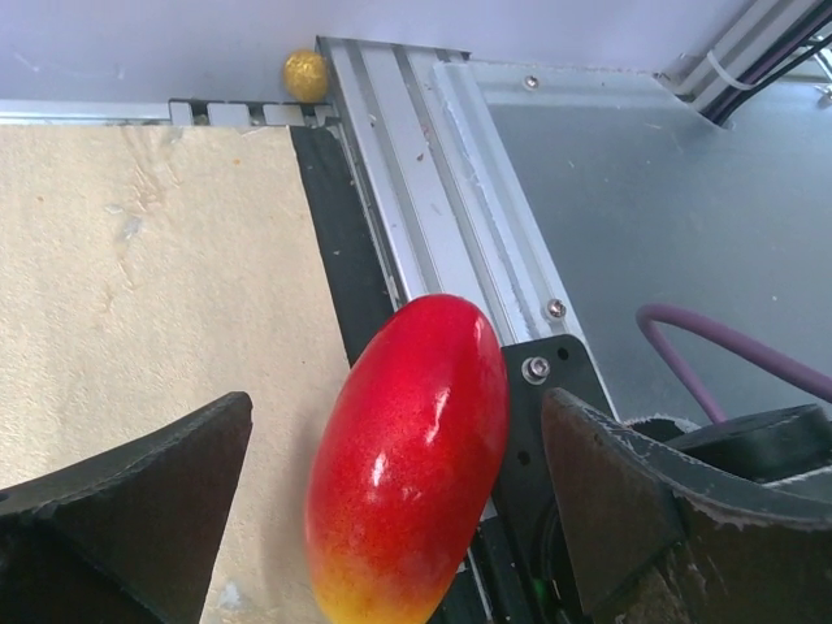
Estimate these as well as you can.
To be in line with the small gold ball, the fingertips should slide 6 cm left.
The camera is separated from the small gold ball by 28 cm.
